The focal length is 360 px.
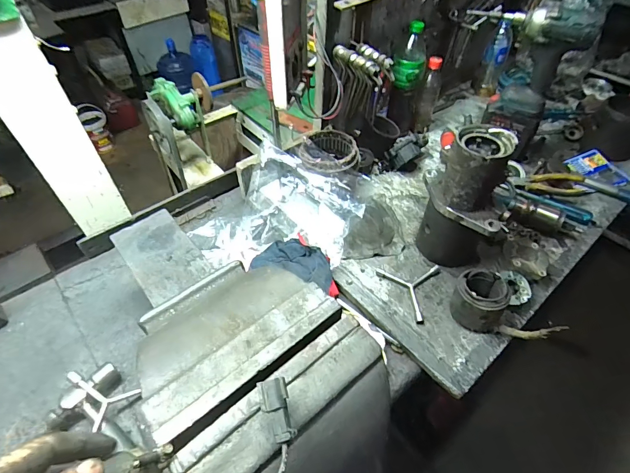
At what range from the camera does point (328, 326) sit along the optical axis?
34.8cm

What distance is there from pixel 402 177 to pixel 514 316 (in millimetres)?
396

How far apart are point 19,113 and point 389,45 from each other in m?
0.757

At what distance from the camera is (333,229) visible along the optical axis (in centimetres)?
73.6

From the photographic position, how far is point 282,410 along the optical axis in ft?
0.899

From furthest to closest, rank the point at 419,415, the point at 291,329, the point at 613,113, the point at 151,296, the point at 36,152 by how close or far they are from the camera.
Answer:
the point at 419,415
the point at 613,113
the point at 36,152
the point at 151,296
the point at 291,329

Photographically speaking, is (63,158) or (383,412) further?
(63,158)

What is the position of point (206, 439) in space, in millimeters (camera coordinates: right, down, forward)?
(-87, 162, 285)

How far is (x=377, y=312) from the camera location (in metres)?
0.639

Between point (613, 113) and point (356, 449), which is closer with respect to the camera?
point (356, 449)

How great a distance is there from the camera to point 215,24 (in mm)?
1725

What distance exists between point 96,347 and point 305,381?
486 millimetres

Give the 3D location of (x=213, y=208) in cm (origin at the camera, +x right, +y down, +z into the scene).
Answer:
(-24.0, -6.5, 84.1)

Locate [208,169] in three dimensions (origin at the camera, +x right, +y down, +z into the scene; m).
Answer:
(-0.310, -0.196, 1.035)

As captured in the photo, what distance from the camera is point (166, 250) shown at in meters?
0.568

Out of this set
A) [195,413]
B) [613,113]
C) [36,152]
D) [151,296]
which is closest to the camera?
[195,413]

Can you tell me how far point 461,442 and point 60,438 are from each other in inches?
51.15

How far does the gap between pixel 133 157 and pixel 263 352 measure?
2581 mm

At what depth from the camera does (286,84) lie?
1.933 ft

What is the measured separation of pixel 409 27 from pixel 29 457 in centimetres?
94.2

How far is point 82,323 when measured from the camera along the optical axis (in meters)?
0.651

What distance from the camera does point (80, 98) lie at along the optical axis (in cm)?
223.9

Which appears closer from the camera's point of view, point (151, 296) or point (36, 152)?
point (151, 296)
